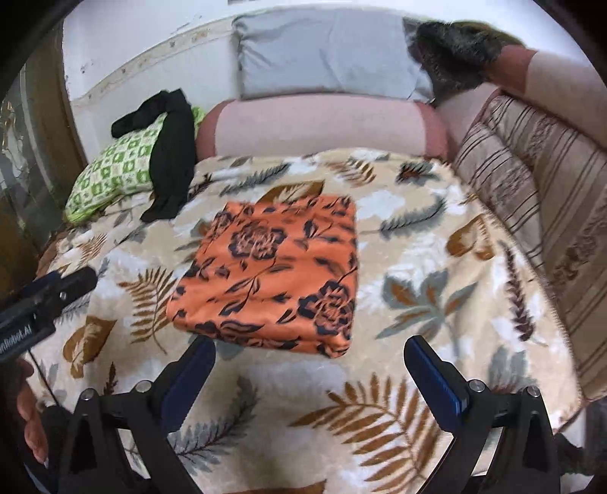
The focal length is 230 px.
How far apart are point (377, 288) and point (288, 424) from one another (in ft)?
0.713

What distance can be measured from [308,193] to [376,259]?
0.762 feet

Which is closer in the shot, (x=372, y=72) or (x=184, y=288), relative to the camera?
(x=184, y=288)

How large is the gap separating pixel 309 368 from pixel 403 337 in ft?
0.402

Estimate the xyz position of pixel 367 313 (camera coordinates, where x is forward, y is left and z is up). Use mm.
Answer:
(299, -80, -61)

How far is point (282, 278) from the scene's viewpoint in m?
0.278

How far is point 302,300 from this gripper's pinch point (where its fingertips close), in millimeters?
126

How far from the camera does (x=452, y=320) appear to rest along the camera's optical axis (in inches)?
10.62

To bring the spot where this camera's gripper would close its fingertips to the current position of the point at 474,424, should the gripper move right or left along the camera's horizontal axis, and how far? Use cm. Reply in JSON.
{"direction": "right", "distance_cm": 5.0}

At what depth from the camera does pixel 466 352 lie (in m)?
0.234

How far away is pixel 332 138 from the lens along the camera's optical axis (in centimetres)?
58.7

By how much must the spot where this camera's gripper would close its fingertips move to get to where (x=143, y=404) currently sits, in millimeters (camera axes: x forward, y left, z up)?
(-77, 55, -9)

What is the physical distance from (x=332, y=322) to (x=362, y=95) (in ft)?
2.334

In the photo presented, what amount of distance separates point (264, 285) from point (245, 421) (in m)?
0.160

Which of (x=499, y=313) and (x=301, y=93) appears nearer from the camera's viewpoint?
(x=499, y=313)

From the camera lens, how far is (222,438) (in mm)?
189

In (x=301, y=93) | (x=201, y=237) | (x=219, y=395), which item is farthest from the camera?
(x=301, y=93)

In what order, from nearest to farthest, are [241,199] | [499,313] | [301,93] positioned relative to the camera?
1. [499,313]
2. [241,199]
3. [301,93]

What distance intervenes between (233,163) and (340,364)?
1.937 ft

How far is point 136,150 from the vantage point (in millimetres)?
474

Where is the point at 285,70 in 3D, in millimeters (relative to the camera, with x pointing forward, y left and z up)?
(546, 69, 625)

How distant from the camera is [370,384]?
23.0 cm

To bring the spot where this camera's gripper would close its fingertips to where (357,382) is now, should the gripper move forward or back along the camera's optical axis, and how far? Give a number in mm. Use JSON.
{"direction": "forward", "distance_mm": 104}

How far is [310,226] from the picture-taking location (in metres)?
0.343

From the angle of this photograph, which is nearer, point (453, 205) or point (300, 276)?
point (300, 276)

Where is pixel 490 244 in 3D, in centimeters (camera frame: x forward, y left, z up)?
(33.0, -33.7, 4.2)

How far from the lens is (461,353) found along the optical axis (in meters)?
0.234
